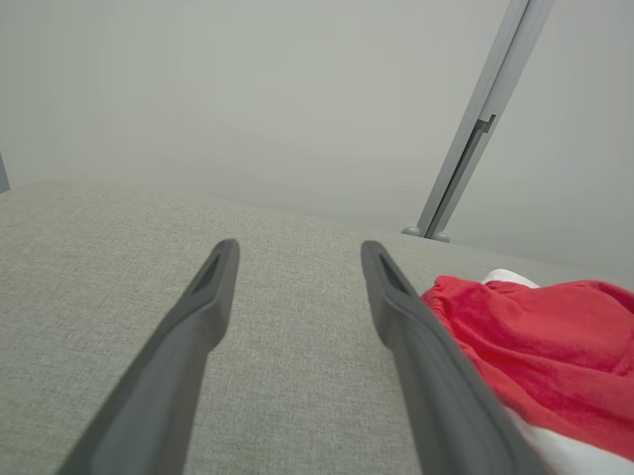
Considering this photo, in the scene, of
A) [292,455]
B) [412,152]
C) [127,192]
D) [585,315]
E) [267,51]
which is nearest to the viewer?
[292,455]

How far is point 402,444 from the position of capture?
0.187 meters

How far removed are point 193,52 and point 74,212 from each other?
41.0 centimetres

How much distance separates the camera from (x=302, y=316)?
0.256m

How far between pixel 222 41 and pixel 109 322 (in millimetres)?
549

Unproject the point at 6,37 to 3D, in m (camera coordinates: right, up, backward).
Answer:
(-0.612, 0.394, -0.586)

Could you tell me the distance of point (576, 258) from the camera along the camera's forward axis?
2.509ft

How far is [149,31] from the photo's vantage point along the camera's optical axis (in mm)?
573

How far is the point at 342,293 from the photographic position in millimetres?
289

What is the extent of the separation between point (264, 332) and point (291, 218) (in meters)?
0.195

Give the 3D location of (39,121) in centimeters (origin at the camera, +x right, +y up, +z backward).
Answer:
(-60.3, 25.2, -67.1)

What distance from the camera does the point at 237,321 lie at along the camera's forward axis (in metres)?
0.239

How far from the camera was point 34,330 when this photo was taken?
20.3 cm

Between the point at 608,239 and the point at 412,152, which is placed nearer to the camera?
the point at 412,152

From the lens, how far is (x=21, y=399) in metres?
0.168

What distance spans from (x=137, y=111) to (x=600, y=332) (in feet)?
2.556

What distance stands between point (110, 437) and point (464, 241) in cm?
80.2

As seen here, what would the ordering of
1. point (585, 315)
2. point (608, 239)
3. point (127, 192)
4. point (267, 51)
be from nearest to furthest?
1. point (585, 315)
2. point (127, 192)
3. point (267, 51)
4. point (608, 239)

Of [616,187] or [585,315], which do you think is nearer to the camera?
[585,315]

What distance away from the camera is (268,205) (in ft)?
2.404

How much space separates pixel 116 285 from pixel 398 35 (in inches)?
22.84

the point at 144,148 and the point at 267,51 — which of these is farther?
the point at 144,148

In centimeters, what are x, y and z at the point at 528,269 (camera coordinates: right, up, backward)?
(25.9, -3.9, -40.1)
